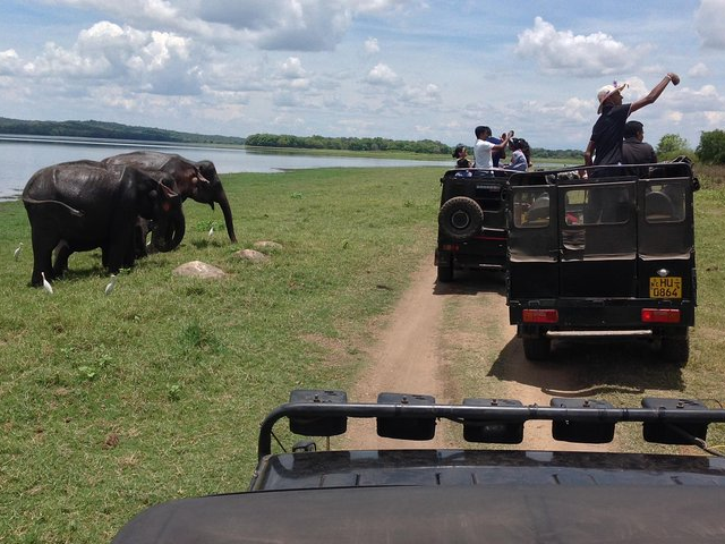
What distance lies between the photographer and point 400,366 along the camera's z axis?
8656 mm

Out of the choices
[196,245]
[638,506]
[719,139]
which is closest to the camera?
[638,506]

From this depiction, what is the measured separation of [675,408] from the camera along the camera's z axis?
247 centimetres

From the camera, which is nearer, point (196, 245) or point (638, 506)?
point (638, 506)

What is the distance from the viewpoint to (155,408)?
689 cm

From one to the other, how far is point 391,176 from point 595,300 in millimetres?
49755

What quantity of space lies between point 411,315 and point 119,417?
5.26 m

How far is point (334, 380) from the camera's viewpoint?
811 cm

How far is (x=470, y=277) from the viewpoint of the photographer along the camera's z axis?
45.6 feet

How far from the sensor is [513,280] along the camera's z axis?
8.00 metres

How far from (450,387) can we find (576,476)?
5838 mm

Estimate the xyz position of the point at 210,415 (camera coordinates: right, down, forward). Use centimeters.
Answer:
(-134, 126, 683)

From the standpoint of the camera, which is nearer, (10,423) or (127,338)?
(10,423)

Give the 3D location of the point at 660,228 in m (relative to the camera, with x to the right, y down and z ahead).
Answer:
(2.93, -0.43, 7.72)

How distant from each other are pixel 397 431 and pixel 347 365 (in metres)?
6.13

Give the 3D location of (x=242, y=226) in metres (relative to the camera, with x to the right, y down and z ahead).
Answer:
(-3.41, -1.31, 22.23)

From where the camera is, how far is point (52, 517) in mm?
4950

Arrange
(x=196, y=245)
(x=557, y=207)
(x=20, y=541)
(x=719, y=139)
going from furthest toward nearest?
1. (x=719, y=139)
2. (x=196, y=245)
3. (x=557, y=207)
4. (x=20, y=541)

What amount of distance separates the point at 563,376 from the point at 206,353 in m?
3.80

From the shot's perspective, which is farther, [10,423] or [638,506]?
[10,423]

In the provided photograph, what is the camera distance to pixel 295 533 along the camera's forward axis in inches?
67.2

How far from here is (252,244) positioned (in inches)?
623

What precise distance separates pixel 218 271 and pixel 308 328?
3.39m
